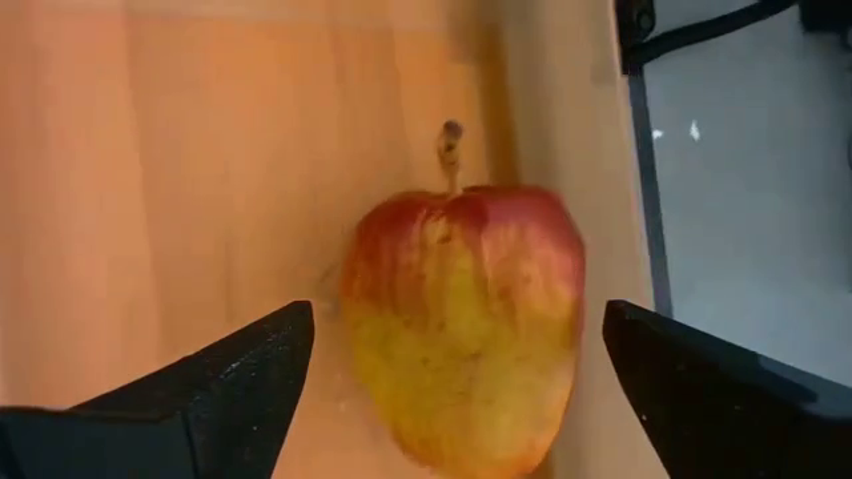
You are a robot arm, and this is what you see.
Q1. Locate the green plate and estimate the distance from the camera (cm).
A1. Green plate not visible.

